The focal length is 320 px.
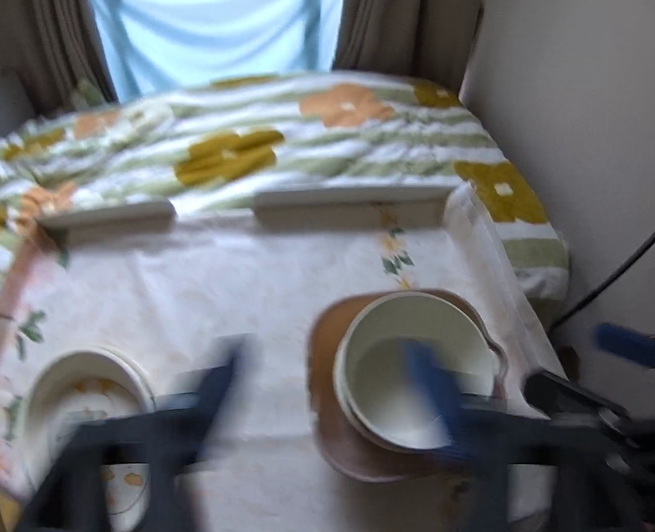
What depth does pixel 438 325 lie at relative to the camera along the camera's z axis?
0.726 feet

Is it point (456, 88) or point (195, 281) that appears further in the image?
point (456, 88)

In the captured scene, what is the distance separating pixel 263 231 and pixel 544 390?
12.77 inches

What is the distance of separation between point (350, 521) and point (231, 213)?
35.4cm

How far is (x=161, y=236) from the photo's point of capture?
356 millimetres

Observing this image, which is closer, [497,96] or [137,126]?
[137,126]

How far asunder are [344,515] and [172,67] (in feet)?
5.528

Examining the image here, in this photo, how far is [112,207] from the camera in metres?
0.348

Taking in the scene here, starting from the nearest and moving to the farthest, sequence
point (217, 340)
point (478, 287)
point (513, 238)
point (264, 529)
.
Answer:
point (264, 529) < point (217, 340) < point (478, 287) < point (513, 238)

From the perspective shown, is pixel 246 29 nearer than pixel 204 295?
No

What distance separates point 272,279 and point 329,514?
23.5 centimetres

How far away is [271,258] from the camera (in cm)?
34.5

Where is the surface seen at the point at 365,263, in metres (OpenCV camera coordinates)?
(0.041, -0.003, 0.345)

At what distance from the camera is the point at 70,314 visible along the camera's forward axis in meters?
0.287

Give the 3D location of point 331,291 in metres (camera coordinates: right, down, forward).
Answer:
(0.004, 0.026, 0.322)

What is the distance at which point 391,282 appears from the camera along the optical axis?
332 mm

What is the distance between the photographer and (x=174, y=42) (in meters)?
1.068

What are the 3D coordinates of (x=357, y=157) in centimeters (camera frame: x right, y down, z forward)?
(7.5, -27.5, 77.4)

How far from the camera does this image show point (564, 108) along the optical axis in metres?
0.642

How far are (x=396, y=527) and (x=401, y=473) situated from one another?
80mm

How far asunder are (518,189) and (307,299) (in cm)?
70.0

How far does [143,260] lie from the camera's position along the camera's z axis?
337 millimetres

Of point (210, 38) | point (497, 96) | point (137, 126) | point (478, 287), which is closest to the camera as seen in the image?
point (478, 287)
